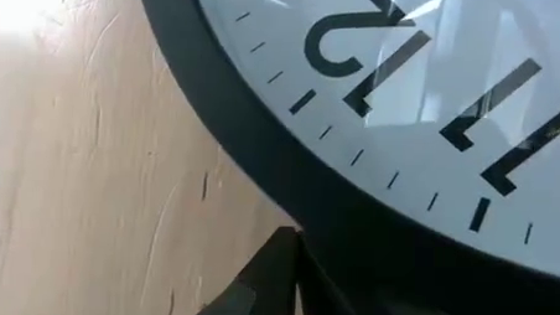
Input: How far into the scene is the spot at <275, 288>, counting from the camera?
Output: 69 mm
Input: How far into the scene is the spot at <58, 244>, counting from the camera?
Output: 129 mm
Input: How far into the scene is the spot at <160, 67>, counting from the camera?
Output: 125 mm
Input: How far into the scene is the spot at <94, 27>, counting from the camera?
Output: 133 mm
